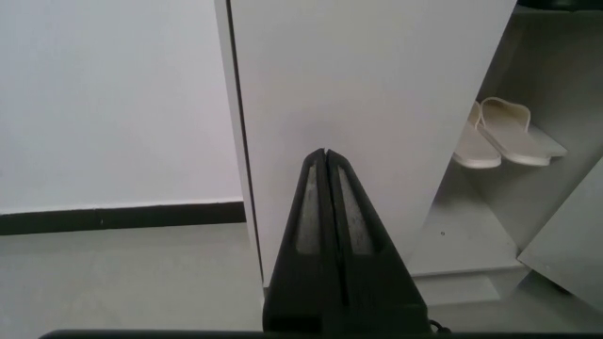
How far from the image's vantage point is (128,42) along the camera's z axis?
1.615ft

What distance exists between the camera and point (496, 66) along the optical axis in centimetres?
58.1

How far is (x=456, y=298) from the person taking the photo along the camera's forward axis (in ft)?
2.062

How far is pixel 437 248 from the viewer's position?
57.2 cm

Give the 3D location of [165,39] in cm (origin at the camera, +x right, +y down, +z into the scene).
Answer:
(-21.5, -21.6, 49.3)

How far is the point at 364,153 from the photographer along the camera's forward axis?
0.328 m

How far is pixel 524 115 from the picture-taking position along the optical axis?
485 millimetres

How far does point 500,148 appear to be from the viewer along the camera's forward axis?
44.0 cm

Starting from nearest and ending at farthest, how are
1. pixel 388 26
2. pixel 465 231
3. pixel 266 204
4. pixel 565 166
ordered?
pixel 388 26
pixel 266 204
pixel 565 166
pixel 465 231

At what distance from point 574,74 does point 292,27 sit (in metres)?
0.460

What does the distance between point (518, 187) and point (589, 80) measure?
8.10 inches

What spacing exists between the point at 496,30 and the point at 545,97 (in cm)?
34.0

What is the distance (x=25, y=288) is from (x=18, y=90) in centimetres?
41.2

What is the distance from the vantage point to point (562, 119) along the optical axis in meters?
0.471

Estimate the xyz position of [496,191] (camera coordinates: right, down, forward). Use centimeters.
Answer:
(39.8, 3.6, 62.5)

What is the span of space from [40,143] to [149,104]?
0.242 metres

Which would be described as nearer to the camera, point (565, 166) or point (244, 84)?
point (244, 84)

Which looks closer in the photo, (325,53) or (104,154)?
(325,53)

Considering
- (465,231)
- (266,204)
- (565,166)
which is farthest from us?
(465,231)

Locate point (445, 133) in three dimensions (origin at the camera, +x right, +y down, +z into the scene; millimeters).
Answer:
(152, -43, 324)

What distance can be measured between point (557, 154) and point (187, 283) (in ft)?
2.323

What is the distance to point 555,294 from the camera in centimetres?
66.5
